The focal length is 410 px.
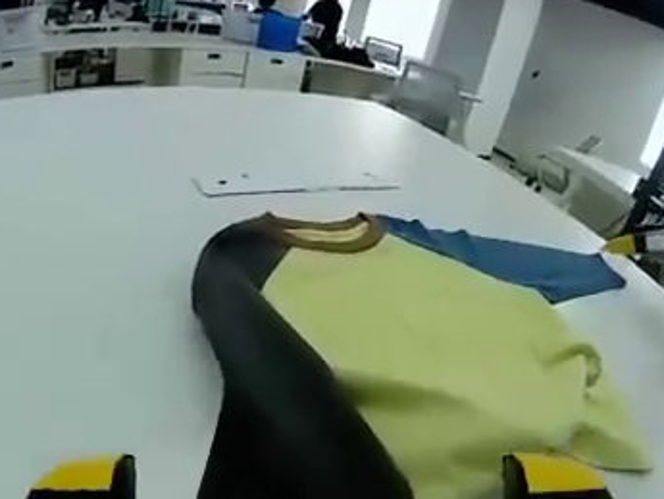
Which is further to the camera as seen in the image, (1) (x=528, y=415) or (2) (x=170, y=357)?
(2) (x=170, y=357)

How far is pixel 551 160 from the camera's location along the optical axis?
279.1 cm

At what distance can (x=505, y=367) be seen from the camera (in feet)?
0.99

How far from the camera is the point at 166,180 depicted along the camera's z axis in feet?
1.45

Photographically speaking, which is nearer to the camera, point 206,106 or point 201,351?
point 201,351

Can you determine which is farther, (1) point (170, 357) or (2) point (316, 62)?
(2) point (316, 62)

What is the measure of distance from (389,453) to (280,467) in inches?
2.30

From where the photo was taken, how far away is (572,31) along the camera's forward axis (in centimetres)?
402.1

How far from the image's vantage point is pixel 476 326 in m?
0.34

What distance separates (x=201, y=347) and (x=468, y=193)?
1.796 feet

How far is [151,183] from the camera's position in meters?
0.43

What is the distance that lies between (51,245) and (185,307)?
5.87 inches

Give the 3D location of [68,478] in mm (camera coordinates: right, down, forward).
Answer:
(-69, 58, 77)

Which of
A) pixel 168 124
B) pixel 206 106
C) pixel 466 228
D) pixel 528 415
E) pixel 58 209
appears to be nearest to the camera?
pixel 528 415

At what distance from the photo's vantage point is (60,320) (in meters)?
0.23

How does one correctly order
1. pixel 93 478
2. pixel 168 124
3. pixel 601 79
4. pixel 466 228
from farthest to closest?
pixel 601 79 > pixel 168 124 > pixel 466 228 > pixel 93 478

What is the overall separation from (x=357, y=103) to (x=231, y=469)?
110.6cm

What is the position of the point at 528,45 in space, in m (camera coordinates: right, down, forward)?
(2.321, -2.461, 3.980)

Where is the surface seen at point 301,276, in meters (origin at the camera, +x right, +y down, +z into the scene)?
(-0.025, 0.022, 0.336)

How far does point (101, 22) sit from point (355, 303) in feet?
18.47

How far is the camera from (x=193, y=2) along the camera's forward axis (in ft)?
16.12

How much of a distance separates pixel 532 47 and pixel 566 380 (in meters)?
5.69

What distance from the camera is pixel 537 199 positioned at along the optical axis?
2.588 feet
